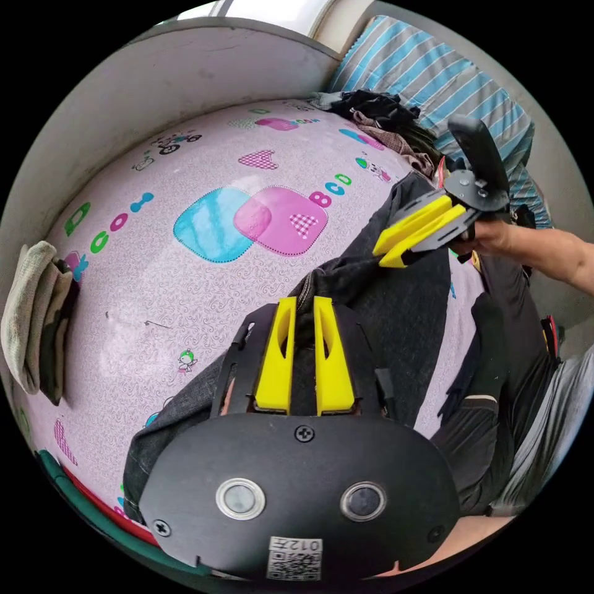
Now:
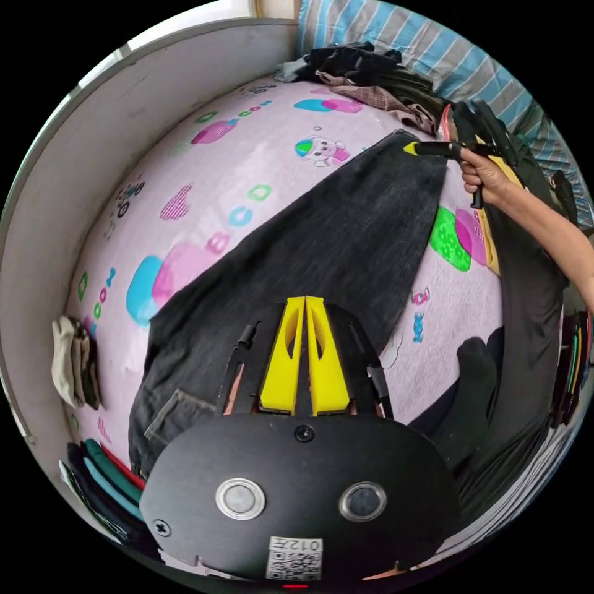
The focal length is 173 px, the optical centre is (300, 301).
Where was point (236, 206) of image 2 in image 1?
[328, 181]
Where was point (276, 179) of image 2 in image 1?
[352, 175]
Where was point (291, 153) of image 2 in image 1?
[355, 163]
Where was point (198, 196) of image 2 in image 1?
[285, 161]
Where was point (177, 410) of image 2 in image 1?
hidden
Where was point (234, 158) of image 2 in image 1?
[310, 148]
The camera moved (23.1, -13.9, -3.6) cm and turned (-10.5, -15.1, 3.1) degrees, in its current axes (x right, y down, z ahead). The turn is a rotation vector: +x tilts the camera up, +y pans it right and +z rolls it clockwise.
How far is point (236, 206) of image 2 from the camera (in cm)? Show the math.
Same point in image 1: (328, 181)
Lens distortion: too large to triangulate
Depth by eye ~ 27.1 cm
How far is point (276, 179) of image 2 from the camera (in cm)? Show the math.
Same point in image 1: (352, 175)
Lens distortion: too large to triangulate
Depth by eye ~ 27.7 cm
